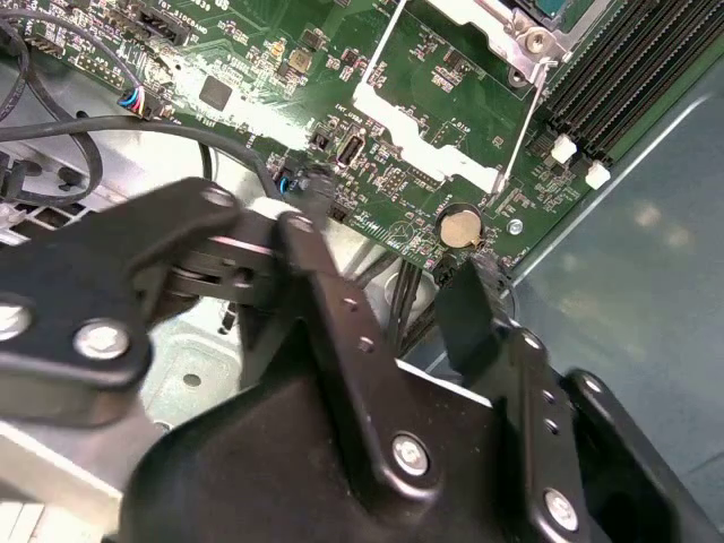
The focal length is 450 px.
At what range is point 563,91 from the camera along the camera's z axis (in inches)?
7.16

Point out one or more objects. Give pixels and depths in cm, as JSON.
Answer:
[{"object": "cover", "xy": [412, 140], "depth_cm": 19.5}]

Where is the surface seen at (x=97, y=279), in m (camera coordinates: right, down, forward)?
(-0.040, 0.002, 0.068)

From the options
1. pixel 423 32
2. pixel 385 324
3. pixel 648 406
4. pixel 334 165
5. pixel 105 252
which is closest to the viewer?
pixel 105 252

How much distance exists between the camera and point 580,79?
179 millimetres

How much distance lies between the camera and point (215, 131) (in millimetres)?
192

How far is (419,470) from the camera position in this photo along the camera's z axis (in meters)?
0.062

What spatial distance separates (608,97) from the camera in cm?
18.3

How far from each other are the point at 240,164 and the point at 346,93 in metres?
0.064

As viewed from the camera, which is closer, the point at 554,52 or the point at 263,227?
the point at 263,227

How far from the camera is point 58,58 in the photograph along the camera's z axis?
17.7 centimetres

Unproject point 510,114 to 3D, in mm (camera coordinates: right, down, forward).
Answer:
(64, -65, 189)

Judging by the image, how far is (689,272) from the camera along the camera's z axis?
0.489 ft

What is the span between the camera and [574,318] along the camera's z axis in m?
0.184

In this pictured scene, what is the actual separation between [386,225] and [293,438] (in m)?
0.160

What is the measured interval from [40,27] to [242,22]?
0.256ft

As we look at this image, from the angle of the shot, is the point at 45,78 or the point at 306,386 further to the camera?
the point at 45,78
